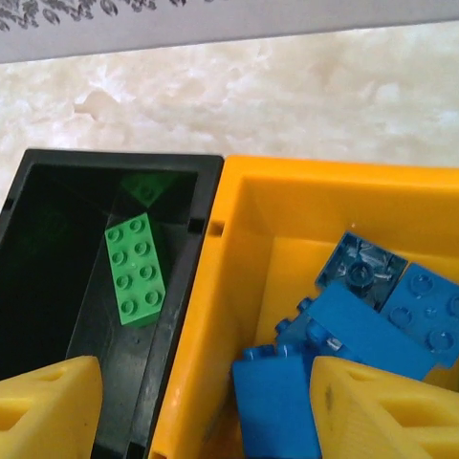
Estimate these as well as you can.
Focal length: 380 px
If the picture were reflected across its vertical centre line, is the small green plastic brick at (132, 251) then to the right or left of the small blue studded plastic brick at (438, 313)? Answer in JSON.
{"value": "right"}

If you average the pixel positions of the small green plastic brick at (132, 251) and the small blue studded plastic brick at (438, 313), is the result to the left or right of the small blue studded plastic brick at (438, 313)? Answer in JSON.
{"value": "left"}

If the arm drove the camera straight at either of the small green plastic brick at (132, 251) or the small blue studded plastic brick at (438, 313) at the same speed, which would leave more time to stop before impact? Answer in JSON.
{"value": "the small green plastic brick"}

